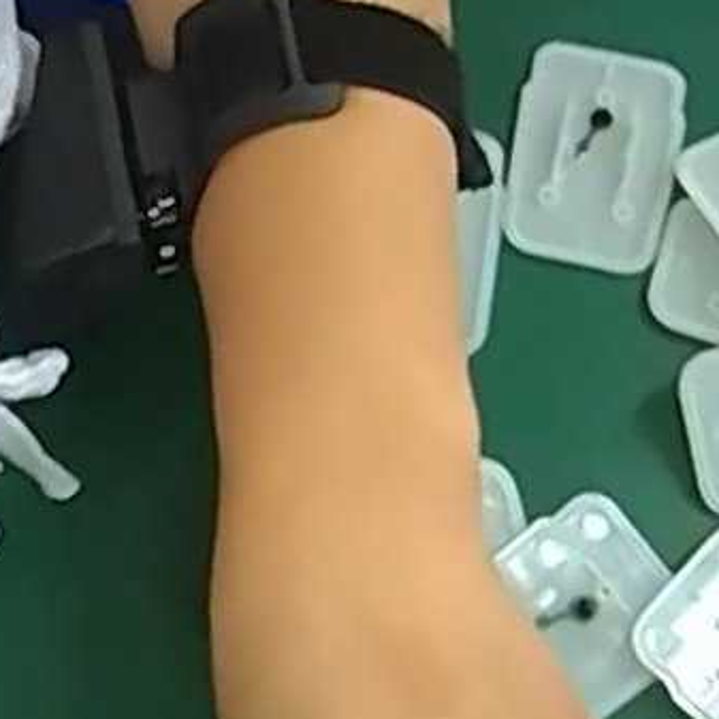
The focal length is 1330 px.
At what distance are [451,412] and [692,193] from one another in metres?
0.141

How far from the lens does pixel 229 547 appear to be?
10.33 inches

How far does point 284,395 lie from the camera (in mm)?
261

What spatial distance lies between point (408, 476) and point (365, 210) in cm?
5.4

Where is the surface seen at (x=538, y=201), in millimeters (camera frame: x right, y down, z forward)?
(49, -43, 374)

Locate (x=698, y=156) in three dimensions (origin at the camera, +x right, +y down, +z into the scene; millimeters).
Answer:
(93, -56, 376)

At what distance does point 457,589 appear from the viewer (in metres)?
0.250

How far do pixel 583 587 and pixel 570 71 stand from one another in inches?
5.97

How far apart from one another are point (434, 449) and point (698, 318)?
129 mm

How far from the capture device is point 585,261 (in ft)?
1.201

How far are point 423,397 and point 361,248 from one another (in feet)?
0.104

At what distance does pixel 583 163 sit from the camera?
0.379 m

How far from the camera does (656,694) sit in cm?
32.0

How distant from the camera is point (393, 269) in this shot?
0.264 m

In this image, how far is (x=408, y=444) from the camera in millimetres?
257

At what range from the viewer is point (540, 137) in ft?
1.255

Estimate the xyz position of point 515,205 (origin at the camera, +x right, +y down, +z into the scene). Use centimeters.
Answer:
(4.3, -4.2, 37.1)

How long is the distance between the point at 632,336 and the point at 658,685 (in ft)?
0.307
